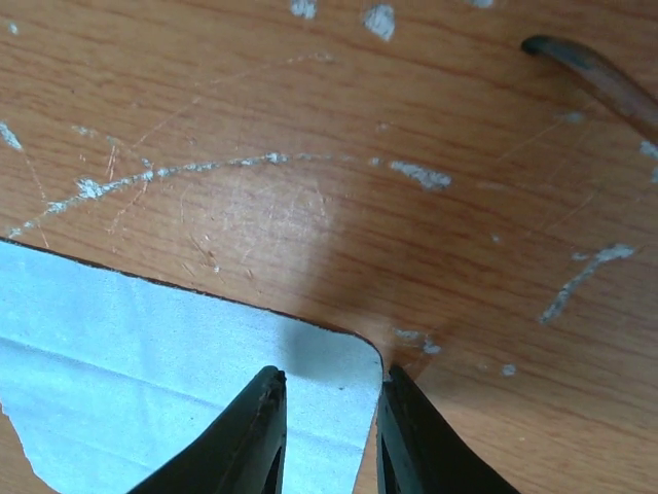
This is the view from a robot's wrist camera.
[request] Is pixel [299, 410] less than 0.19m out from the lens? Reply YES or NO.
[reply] YES.
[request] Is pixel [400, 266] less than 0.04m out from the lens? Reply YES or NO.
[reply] NO.
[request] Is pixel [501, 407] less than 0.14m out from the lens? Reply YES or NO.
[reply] YES.
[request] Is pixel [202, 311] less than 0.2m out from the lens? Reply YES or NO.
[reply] YES.
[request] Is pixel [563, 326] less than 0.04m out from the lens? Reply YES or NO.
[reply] NO.
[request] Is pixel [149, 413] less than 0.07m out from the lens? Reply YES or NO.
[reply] NO.
